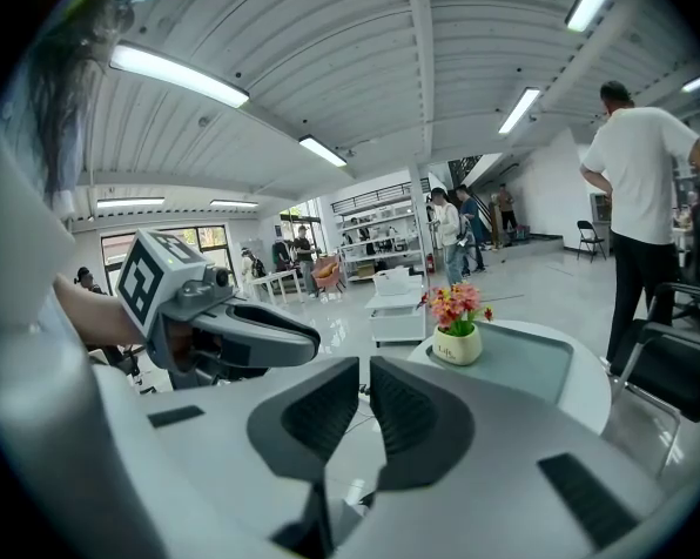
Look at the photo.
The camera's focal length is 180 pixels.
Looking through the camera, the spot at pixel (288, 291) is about 4.482 meters away.
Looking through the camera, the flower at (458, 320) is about 0.369 meters away.
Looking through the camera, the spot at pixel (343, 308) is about 2.946 meters away.
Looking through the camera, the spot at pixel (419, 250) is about 3.562 meters away.
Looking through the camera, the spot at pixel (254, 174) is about 3.028 meters away.
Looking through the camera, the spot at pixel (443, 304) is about 0.381 meters away.
